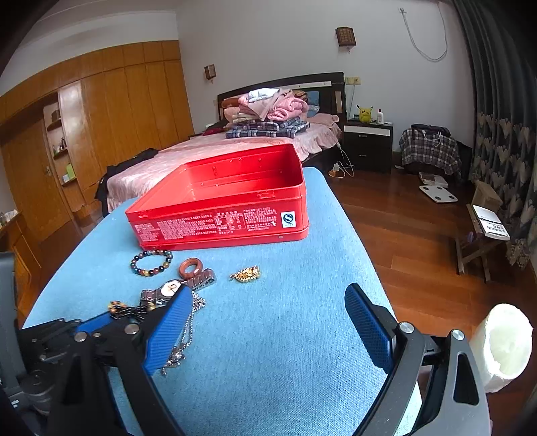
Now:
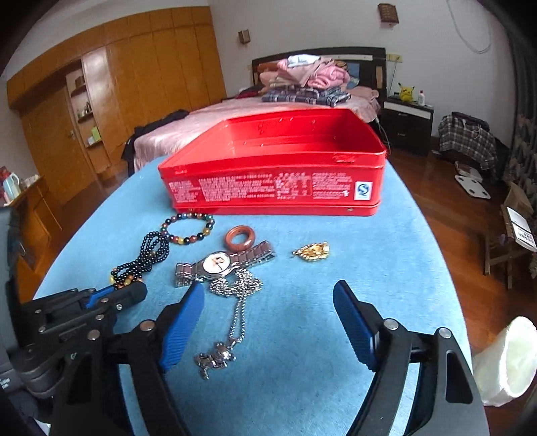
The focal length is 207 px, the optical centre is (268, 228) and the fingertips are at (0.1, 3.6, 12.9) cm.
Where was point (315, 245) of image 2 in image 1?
[247, 269]
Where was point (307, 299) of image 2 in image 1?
[240, 311]
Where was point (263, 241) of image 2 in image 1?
[206, 269]
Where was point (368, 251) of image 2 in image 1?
[295, 269]
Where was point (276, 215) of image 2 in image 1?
[221, 247]
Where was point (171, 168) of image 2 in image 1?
[135, 213]
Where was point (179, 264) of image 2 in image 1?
[143, 291]
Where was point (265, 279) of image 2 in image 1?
[208, 298]
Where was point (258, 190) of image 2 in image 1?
[204, 228]
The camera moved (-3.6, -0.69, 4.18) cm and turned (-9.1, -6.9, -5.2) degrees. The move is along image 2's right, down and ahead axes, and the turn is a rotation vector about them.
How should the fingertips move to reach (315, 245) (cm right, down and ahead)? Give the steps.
Match in image 1: (247, 269)
Lens distortion: small
Without the rotation = (247, 269) rotated by (9.1, 6.9, 5.2) degrees = (270, 235)
Disparity in x = 270 − 315 = -45 px
Pixels from centre = 270 − 268 = 2 px
Depth = (focal length × move right − pixels from centre × move ahead) ÷ disparity = (207 × (-3.6) − 2 × 4.18) ÷ (-45) = (-745.2 − 8.36) ÷ (-45) = -753.56 ÷ (-45) = 16.7 cm
Right of the camera = (x − centre x) × depth ÷ focal length = (315 − 268) × 16.7 ÷ 207 = 3.8 cm
Down from the camera = (y − centre y) × depth ÷ focal length = (245 − 228) × 16.7 ÷ 207 = 1.4 cm
From the fingertips = (right, down, depth) − fingertips = (3.8, 1.4, 16.7) − (0.1, 3.6, 12.9) = (3.7, -2.2, 3.8) cm
Would closing now pinch that exact spot? no
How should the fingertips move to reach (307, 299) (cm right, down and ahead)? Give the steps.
Match in image 1: (240, 311)
Lens distortion: too large to triangulate
Estimated depth ≈ 13.8 cm
Right of the camera ≈ 2.7 cm
Down from the camera ≈ 5.0 cm
From the fingertips = (right, down, depth) − fingertips = (2.7, 5.0, 13.8) − (0.1, 3.6, 12.9) = (2.6, 1.4, 0.9) cm
Would closing now pinch that exact spot? maybe
